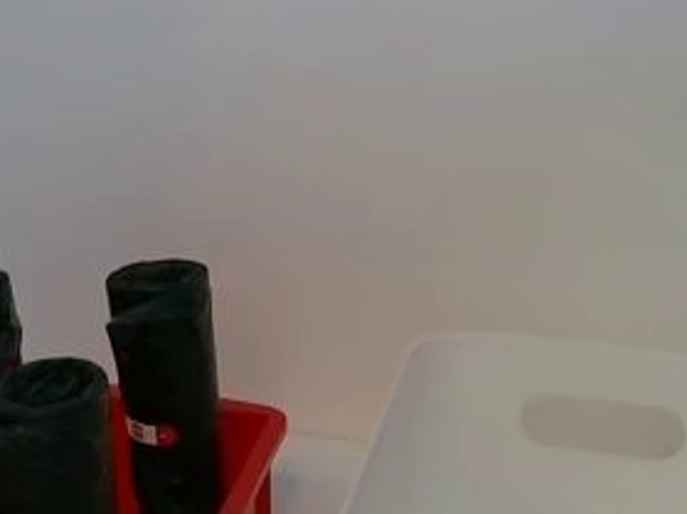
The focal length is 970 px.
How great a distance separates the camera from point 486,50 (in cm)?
51.1

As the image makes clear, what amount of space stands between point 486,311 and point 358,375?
0.296 ft

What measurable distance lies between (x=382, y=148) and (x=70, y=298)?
23.3 centimetres

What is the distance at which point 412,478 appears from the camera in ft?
1.592

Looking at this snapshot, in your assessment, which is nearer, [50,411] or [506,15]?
[50,411]

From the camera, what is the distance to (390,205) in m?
0.552

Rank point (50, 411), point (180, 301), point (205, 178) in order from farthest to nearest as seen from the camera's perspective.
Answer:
point (205, 178) → point (180, 301) → point (50, 411)

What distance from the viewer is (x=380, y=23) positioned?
51.7cm

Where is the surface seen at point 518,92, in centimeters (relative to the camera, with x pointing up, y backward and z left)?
(8.5, -51.4, -9.0)

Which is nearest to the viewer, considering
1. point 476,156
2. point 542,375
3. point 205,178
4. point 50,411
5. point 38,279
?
point 50,411

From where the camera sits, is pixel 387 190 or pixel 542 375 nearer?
pixel 542 375

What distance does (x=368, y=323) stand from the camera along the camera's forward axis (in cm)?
58.4

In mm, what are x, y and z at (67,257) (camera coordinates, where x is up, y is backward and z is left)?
(0, -611, 177)

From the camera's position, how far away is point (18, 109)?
58.0 cm

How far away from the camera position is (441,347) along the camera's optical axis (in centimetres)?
48.7

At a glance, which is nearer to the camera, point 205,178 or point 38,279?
point 205,178

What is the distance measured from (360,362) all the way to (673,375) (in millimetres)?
190

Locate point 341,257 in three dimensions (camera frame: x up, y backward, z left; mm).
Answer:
(0, -571, 2)

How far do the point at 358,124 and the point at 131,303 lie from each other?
0.595ft

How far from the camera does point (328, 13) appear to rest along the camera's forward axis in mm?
521

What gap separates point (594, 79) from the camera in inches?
19.84

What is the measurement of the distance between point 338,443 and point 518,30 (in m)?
0.272

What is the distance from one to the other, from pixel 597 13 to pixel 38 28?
311mm
